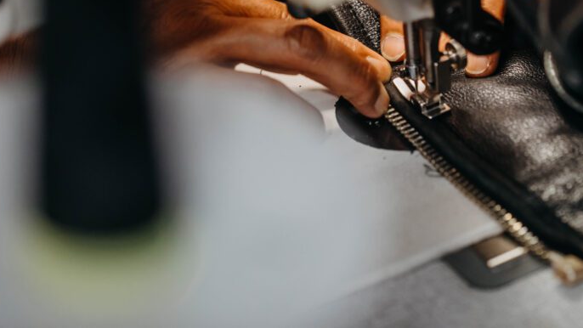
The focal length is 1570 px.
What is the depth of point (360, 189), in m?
0.657
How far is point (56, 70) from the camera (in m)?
0.576
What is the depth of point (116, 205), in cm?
60.7
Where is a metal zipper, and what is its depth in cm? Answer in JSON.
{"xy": [492, 207], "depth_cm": 64.6}
